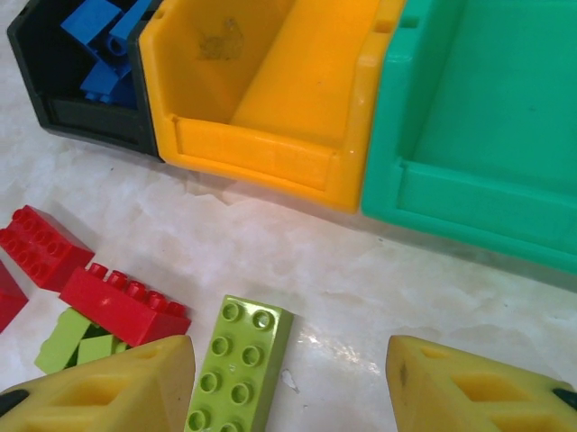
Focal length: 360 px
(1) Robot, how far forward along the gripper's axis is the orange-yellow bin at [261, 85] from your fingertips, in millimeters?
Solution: 190
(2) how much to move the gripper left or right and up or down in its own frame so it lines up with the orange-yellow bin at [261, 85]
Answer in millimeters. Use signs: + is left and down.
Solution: (18, -50)
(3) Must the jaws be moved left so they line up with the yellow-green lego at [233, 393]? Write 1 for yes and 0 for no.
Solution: 1
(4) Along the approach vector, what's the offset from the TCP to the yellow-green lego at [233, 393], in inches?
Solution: 1.4
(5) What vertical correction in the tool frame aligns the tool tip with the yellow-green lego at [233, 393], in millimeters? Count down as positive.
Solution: 63
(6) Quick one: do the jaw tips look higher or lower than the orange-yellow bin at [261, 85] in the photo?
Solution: lower
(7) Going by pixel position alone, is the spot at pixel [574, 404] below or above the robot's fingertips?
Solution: below
